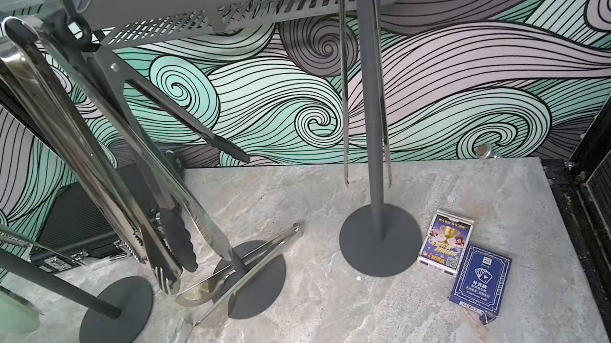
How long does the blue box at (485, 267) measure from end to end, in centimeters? 9.4 cm
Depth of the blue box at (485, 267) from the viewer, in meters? 0.431 m
